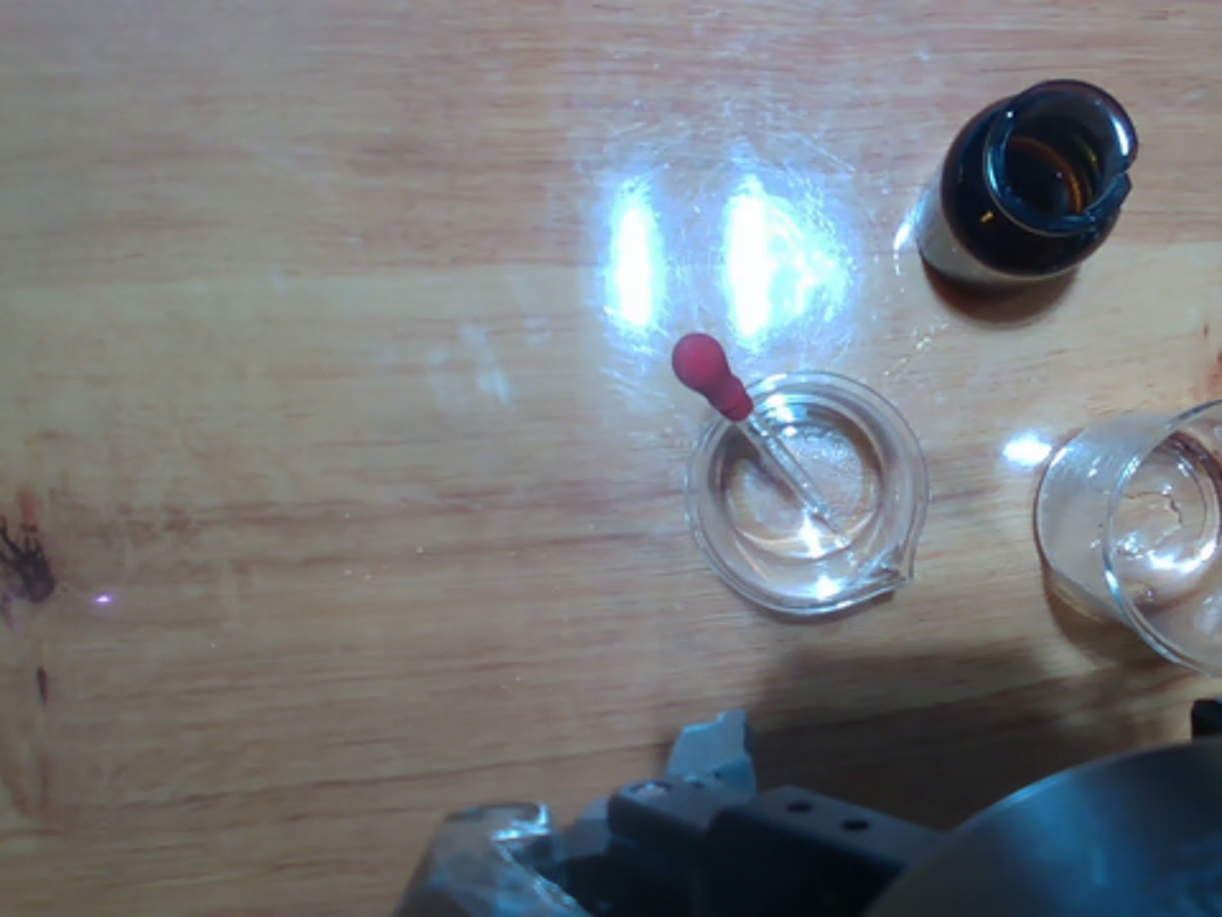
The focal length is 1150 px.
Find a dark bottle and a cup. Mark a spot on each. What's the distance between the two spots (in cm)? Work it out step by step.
Dark bottle: at (1027, 194), depth ~ 33.0 cm
Cup: at (1213, 508), depth ~ 42.1 cm
Gap in the image plane ~ 12.8 cm
Depth gap = 42.1 - 33.0 = 9.1 cm
Distance = sqrt(gap in the image plane**2 + depth gap**2) = sqrt(12.8**2 + 9.1**2) = 15.7 cm
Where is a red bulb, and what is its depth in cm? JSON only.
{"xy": [703, 373], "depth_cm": 30.3}
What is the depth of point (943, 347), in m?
0.423
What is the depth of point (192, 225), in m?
0.423
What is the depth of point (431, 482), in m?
0.425
